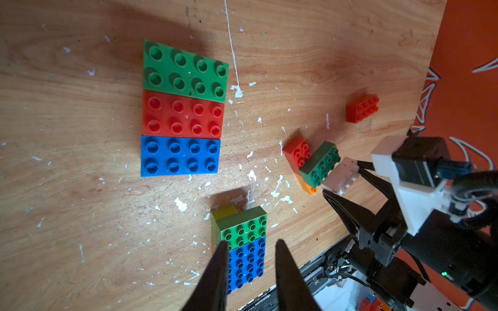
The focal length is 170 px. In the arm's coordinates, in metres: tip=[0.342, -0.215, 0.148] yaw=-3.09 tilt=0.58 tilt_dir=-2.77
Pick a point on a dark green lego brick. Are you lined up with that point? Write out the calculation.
Dark green lego brick: at (179, 72)
Going straight down, the gripper lands at: (192, 168)
Gap right in the picture ≈ -0.010 m
Gap up in the picture ≈ 0.092 m
Picture right, in the arm's axes = (cos(yaw), sin(yaw)) = (cos(-3.09), sin(-3.09)) = (-0.999, -0.052)
Picture up, in the arm's axes = (-sin(yaw), cos(yaw)) = (0.052, -0.999)
Move = gap right · picture right + gap up · picture up = -0.010 · (-0.999, -0.052) + 0.092 · (0.052, -0.999) = (0.015, -0.091) m
New position = tip + move = (0.342, -0.215) + (0.015, -0.091) = (0.357, -0.306) m
Length of the move = √(0.015² + (-0.091)²) = 0.092 m
Lined up (within 0.02 m)? 0.092 ≥ 0.02, so no
